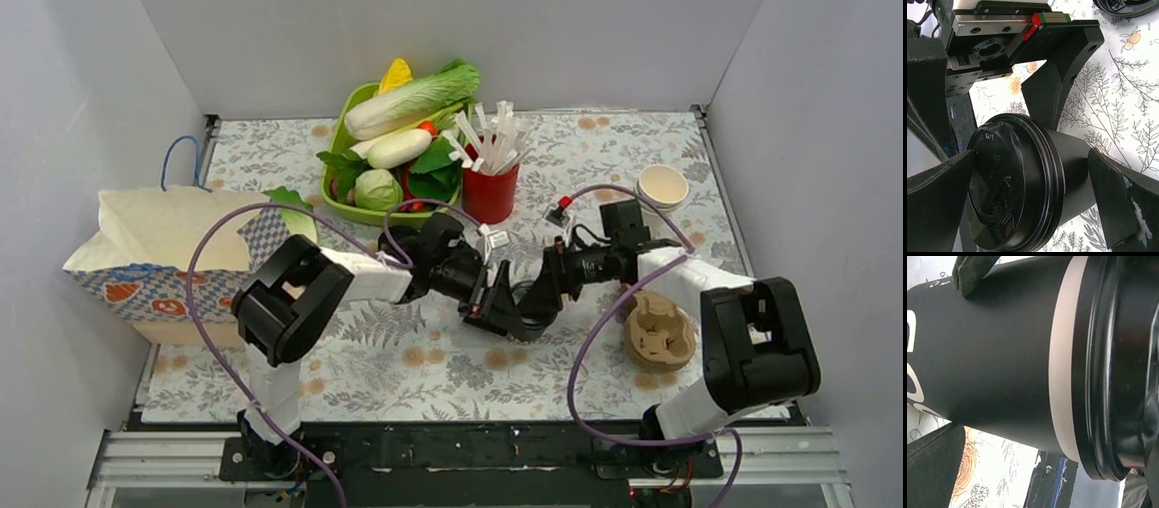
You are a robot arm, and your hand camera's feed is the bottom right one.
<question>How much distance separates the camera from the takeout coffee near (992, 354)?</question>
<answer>Approximately 9.6 cm</answer>
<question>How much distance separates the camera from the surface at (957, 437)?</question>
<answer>Approximately 14.1 cm</answer>
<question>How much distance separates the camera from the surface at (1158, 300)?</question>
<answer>Approximately 7.5 cm</answer>
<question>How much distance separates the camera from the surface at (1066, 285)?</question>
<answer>Approximately 8.4 cm</answer>
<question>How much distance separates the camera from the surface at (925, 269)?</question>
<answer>Approximately 15.7 cm</answer>
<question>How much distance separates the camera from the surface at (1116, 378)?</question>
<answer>Approximately 7.8 cm</answer>
